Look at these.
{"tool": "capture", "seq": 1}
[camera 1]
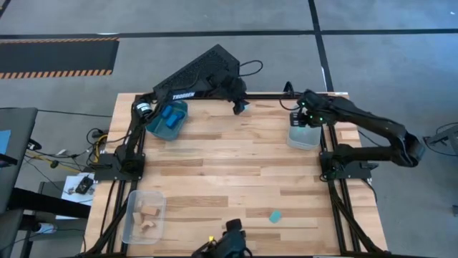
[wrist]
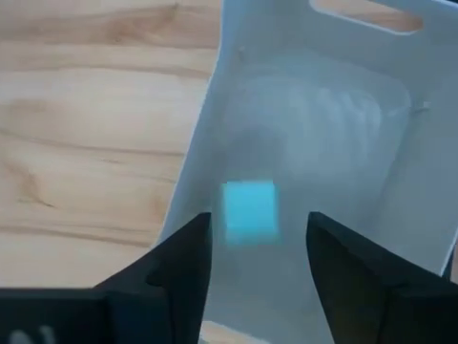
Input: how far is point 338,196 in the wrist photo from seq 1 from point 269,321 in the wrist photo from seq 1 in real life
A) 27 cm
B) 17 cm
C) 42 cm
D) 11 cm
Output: D
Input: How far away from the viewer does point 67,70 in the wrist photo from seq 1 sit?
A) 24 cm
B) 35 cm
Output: A
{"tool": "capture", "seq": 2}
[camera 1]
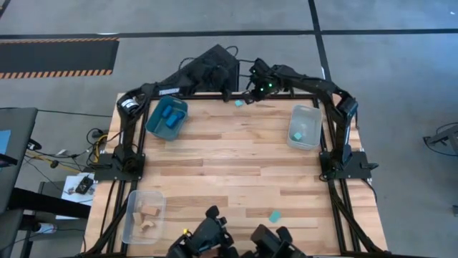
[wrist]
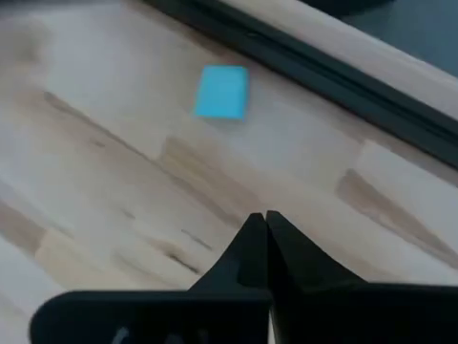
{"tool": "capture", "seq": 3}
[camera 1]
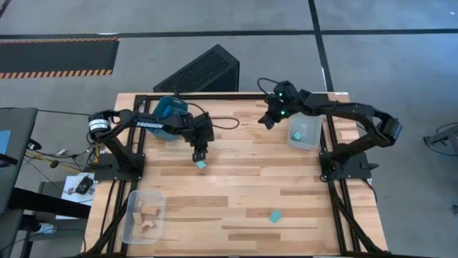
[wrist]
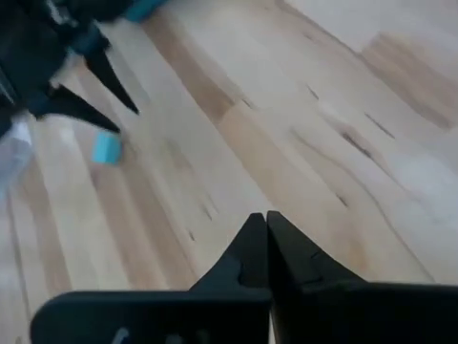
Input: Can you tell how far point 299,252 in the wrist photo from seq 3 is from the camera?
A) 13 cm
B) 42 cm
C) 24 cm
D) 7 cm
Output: D
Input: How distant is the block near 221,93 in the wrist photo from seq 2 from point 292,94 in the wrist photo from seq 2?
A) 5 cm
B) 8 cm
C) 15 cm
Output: A
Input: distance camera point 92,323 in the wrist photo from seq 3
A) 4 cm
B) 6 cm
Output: A
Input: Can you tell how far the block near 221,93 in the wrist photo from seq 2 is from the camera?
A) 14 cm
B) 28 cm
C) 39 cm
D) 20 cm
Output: D
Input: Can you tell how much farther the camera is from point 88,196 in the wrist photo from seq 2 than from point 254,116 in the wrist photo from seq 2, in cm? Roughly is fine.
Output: 3 cm.
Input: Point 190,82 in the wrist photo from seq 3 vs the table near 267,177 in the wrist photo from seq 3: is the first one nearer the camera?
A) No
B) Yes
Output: A
